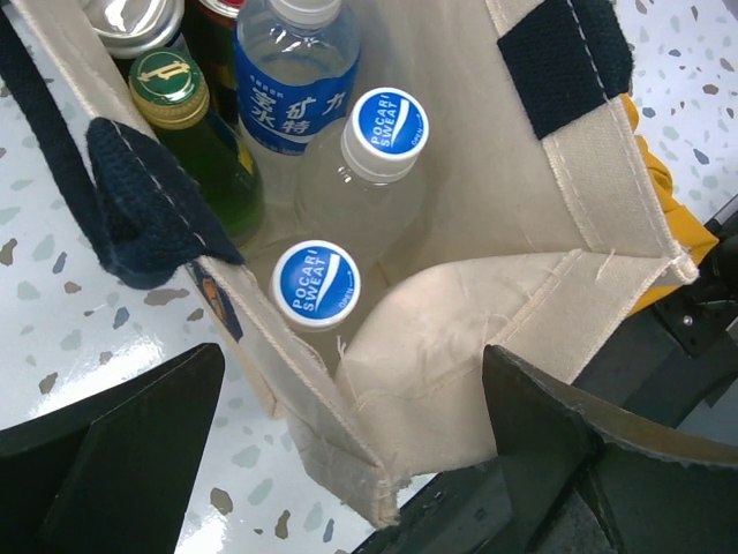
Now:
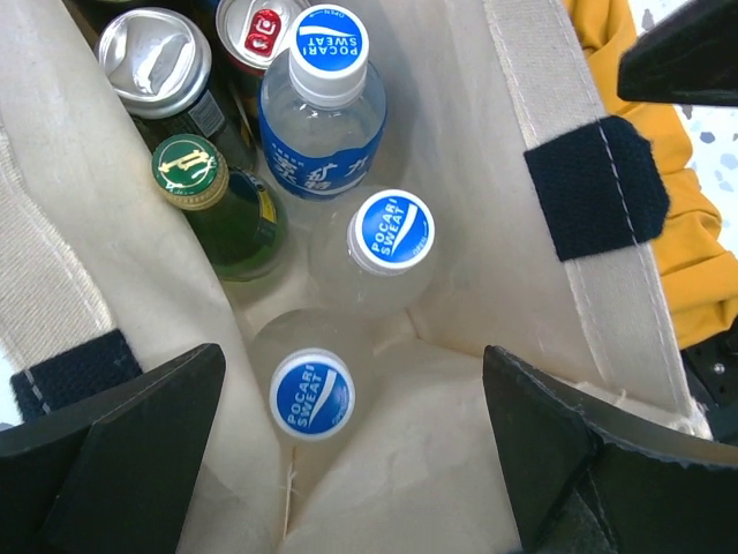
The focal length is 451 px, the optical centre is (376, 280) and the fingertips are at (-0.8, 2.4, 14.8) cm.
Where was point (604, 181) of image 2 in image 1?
[573, 46]
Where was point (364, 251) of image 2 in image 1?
[365, 145]
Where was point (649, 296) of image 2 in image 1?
[623, 148]
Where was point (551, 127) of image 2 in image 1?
[520, 9]
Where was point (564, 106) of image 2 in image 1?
out of view
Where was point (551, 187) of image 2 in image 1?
[525, 66]
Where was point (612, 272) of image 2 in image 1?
[587, 136]
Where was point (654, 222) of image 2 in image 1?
[621, 75]
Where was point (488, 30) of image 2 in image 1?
out of view
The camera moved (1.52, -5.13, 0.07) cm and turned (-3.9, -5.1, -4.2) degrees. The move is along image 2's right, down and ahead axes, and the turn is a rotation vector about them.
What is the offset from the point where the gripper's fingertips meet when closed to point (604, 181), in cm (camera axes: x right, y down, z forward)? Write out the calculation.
Match in image 1: (573, 46)
Lens distortion: small
Without the rotation = (573, 46) rotated by (3.9, 5.1, 4.2) degrees = (652, 11)
Shift in y = 11 - 181 = -170 px
Pixels from centre = 11 - 280 = -269 px
Depth = (focal length * move down - pixels from centre * move ahead) / shift = (451 * (-5.13) - (-269) * 0.07) / (-170) = (-2313.63 - (-18.83)) / (-170) = -2294.8 / (-170) = 13.5 cm
Right of the camera = (x - centre x) * depth / focal length = (604 - 376) * 13.5 / 451 = 6.8 cm
Down from the camera = (y - centre y) * depth / focal length = (181 - 280) * 13.5 / 451 = -3.0 cm
From the fingertips = (right, down, depth) - fingertips = (6.8, -3.0, 13.5) - (-0.8, 2.4, 14.8) = (7.6, -5.4, -1.3) cm
Between the fingers? no
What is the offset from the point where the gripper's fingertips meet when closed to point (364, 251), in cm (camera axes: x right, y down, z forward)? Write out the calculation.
Match in image 1: (365, 145)
Lens distortion: small
Without the rotation = (365, 145) rotated by (3.9, 5.1, 4.2) degrees = (417, 111)
Shift in y = 111 - 251 = -140 px
Pixels from centre = 111 - 280 = -169 px
Depth = (focal length * move down - pixels from centre * move ahead) / shift = (451 * (-5.13) - (-169) * 0.07) / (-140) = (-2313.63 - (-11.83)) / (-140) = -2301.8 / (-140) = 16.4 cm
Right of the camera = (x - centre x) * depth / focal length = (364 - 376) * 16.4 / 451 = -0.4 cm
Down from the camera = (y - centre y) * depth / focal length = (251 - 280) * 16.4 / 451 = -1.1 cm
From the fingertips = (right, down, depth) - fingertips = (-0.4, -1.1, 16.4) - (-0.8, 2.4, 14.8) = (0.4, -3.5, 1.6) cm
Between the fingers? no
